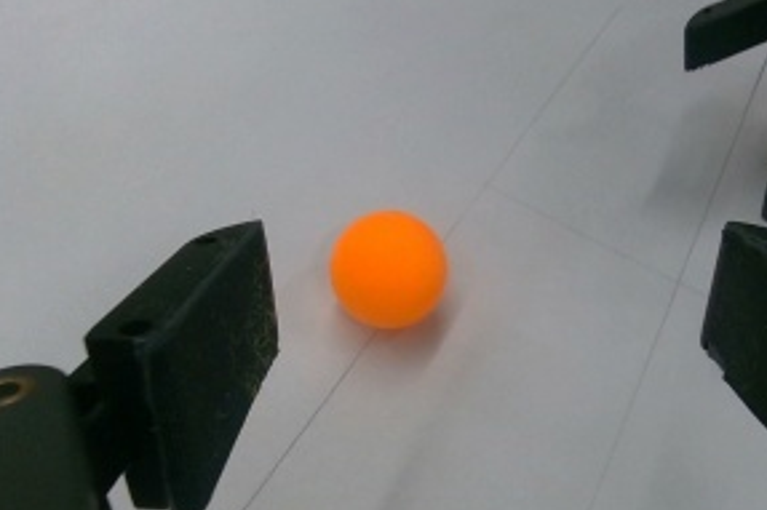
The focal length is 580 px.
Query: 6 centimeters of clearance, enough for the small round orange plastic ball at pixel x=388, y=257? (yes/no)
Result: yes
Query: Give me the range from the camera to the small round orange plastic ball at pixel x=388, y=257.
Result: Looks like 182 millimeters.
